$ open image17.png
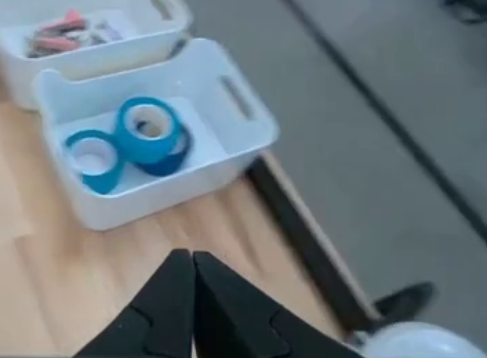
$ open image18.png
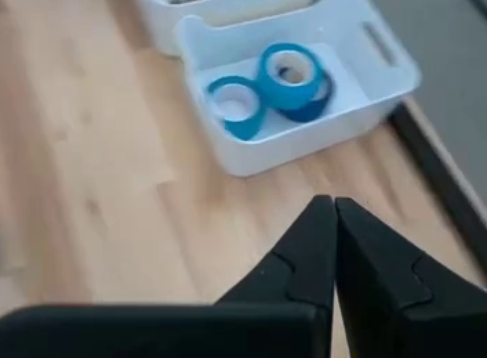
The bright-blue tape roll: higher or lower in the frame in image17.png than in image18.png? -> lower
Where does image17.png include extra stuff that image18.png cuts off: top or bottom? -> top
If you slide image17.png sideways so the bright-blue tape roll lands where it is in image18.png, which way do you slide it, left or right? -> right
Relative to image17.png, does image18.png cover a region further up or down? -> down
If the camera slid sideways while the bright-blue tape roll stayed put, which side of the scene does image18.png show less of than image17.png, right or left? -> right
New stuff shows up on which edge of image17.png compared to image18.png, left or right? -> right
